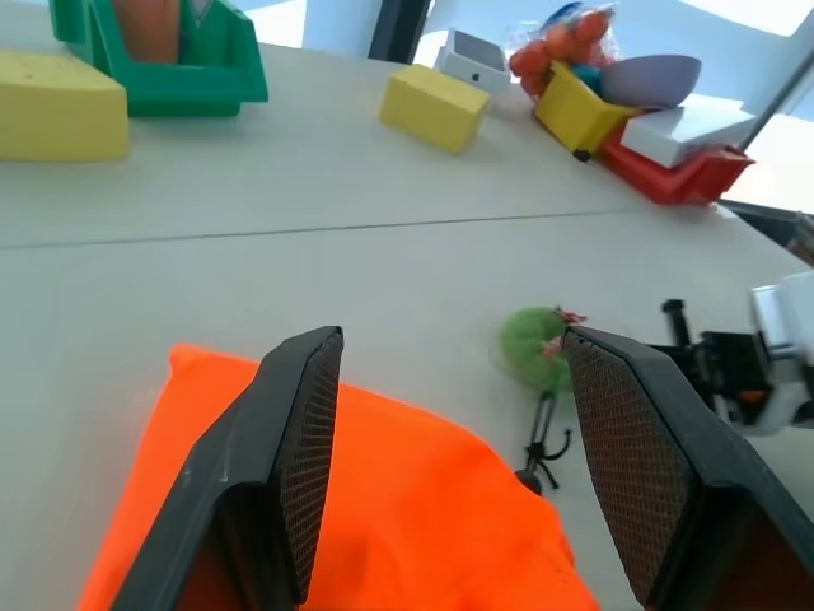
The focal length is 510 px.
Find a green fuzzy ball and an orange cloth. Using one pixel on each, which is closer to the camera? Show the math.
Green fuzzy ball: pixel (532, 327), depth ≈ 31.0 cm
Orange cloth: pixel (434, 527), depth ≈ 19.1 cm
Compare the depths: 19.1 < 31.0
Answer: orange cloth
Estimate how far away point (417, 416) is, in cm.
22.3
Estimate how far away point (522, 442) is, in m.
0.268
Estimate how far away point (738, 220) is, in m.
0.734
